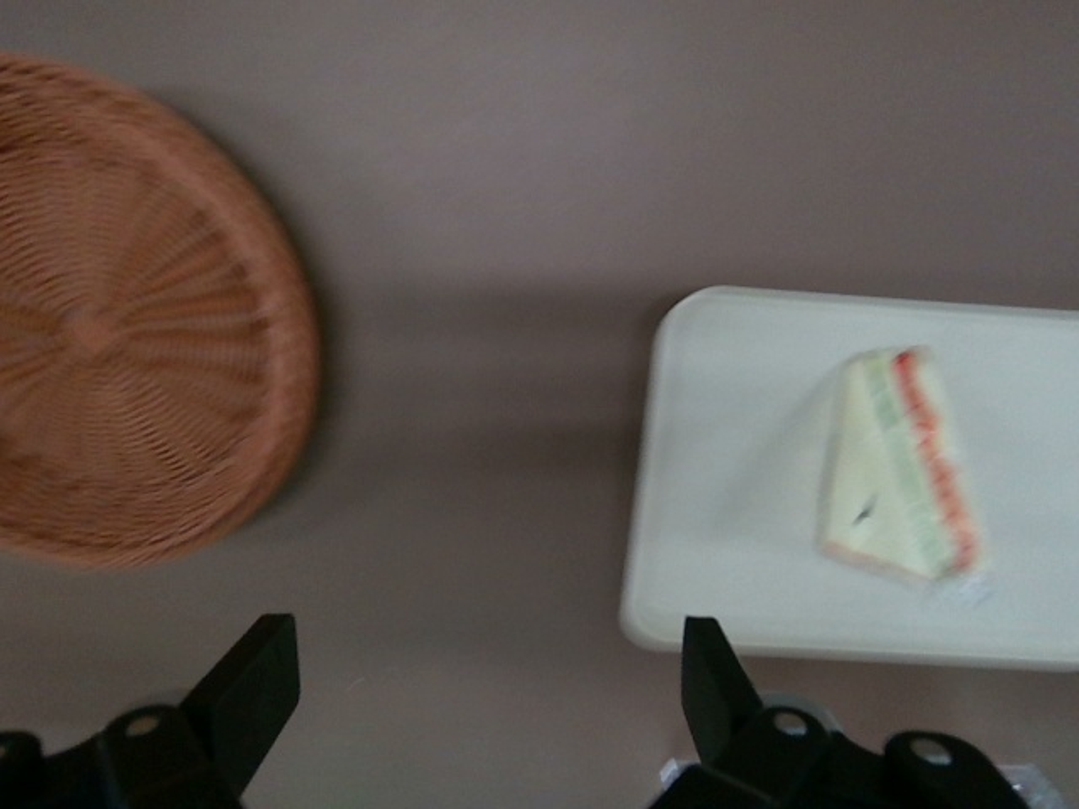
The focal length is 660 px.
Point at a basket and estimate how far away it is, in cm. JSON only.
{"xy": [137, 407], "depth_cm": 42.5}
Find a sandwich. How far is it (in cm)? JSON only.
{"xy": [902, 474], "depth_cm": 43.8}
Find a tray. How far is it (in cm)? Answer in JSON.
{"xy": [742, 489], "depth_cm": 45.9}
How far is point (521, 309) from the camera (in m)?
0.42
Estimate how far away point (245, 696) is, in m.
0.12
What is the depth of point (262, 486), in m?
0.40
